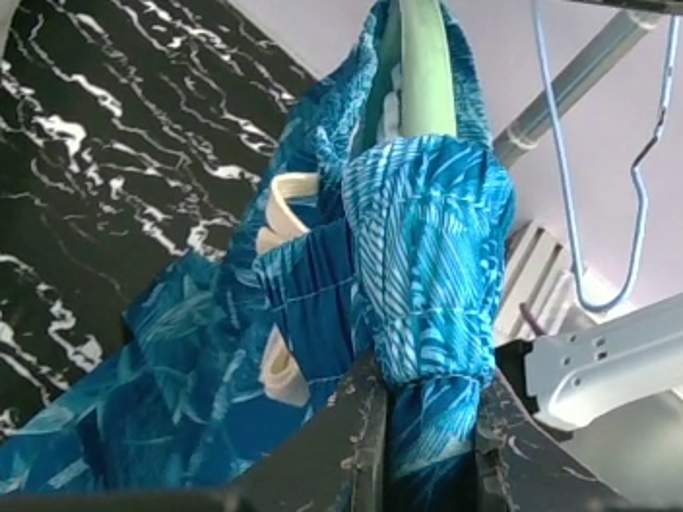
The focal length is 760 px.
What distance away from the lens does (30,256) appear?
60.6 centimetres

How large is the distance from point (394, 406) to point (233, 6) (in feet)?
2.600

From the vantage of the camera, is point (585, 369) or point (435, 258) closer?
point (435, 258)

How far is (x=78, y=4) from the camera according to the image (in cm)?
74.5

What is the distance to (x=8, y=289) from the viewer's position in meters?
0.587

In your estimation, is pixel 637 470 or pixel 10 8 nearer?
pixel 10 8

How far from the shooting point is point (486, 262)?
117 mm

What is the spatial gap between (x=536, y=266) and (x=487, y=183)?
753mm

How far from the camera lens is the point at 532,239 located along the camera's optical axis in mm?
868

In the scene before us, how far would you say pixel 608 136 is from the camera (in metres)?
0.765

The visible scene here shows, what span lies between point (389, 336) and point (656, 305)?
17.62 inches

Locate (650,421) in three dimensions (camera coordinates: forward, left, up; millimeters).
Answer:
(811, -348, -188)

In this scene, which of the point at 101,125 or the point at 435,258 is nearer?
the point at 435,258

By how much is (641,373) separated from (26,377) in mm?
431

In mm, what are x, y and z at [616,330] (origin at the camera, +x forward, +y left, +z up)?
(521, -197, -54)

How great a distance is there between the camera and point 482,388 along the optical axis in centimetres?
11.1

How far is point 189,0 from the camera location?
0.811 metres
